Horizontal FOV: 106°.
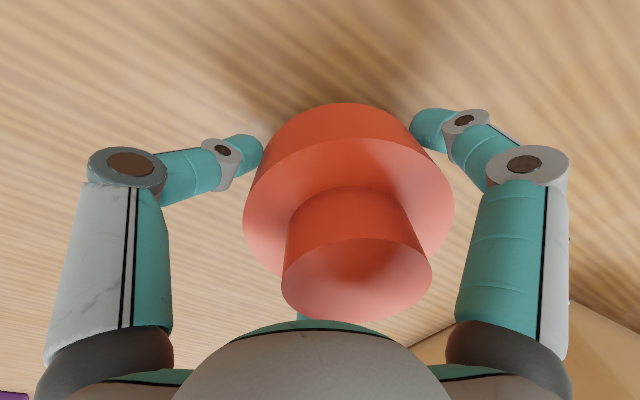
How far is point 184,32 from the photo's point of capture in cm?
14.7

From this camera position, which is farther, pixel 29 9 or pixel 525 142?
pixel 525 142

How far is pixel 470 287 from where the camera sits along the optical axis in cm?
6.4

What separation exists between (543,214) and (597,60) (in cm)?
18.3

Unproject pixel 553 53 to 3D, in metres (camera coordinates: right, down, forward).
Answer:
(0.153, -0.096, 0.158)

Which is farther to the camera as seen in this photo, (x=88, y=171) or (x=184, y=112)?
(x=184, y=112)

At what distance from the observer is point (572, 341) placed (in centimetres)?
26.7

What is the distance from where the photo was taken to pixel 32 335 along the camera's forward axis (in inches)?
15.23

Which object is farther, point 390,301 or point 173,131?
point 173,131

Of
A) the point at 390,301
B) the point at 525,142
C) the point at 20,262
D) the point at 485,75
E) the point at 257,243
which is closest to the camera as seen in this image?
the point at 390,301

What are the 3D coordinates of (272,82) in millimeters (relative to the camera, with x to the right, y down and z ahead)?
(-33, -80, 165)

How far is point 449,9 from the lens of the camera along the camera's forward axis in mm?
142

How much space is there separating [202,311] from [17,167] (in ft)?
0.839

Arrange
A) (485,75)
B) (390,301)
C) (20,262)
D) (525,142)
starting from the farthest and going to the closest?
(20,262)
(525,142)
(485,75)
(390,301)

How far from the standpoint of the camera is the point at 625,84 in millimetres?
170

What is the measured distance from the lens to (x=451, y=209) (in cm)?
13.1

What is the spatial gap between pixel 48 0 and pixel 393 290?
24.6 cm

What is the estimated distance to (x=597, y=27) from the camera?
0.149 metres

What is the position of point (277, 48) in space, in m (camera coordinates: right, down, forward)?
(-0.027, -0.096, 0.153)

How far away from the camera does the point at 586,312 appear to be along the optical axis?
0.335m

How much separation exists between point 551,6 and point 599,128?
11.3 cm

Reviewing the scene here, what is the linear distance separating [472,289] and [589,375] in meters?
0.338

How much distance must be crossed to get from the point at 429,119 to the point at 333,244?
8.7cm
